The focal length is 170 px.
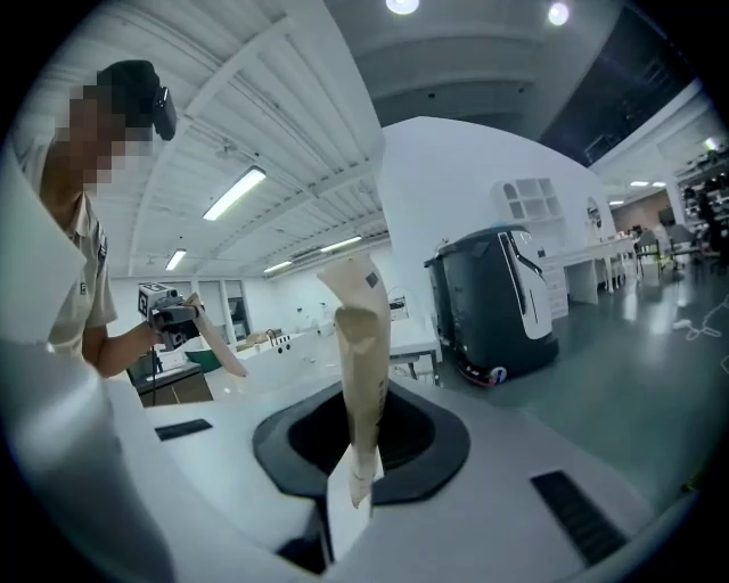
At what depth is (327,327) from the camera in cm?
567.7

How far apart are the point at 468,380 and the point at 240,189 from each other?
2891mm

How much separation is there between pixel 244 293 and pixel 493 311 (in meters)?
7.062

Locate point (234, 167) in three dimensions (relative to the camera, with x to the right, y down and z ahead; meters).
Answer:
(-1.590, -1.464, 1.499)

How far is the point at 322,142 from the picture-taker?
1.615 meters

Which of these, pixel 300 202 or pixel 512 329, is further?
pixel 300 202

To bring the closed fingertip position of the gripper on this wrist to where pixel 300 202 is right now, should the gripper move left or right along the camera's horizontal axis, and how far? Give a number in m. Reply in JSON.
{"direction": "left", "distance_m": 1.052}

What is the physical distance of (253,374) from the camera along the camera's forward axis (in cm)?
222.6

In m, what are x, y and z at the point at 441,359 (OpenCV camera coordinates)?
(0.742, 0.691, 1.559)

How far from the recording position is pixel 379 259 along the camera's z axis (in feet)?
17.934

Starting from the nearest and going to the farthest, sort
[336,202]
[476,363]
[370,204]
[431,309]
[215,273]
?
[476,363], [431,309], [336,202], [370,204], [215,273]

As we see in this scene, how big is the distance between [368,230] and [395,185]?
133.49 inches

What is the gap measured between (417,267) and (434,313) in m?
0.484

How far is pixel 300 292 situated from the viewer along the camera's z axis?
21.029 feet

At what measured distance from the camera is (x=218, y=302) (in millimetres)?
4706

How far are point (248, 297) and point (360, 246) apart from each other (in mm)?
4554

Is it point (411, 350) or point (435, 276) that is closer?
point (411, 350)

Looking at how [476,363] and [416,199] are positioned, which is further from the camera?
[416,199]

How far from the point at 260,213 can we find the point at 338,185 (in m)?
1.579

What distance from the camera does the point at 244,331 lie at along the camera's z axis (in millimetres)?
5522

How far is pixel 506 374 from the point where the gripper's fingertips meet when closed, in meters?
1.377

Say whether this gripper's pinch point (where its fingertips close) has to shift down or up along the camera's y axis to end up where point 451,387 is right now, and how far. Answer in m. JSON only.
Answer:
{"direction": "down", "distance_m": 0.683}

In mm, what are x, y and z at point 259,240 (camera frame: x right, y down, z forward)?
(-2632, -1199, 3737)

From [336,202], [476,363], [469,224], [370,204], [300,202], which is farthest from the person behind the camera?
[370,204]

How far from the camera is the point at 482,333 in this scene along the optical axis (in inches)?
39.48

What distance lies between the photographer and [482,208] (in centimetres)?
210.9

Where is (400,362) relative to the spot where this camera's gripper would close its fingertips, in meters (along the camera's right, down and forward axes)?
(0.220, 0.408, 0.919)
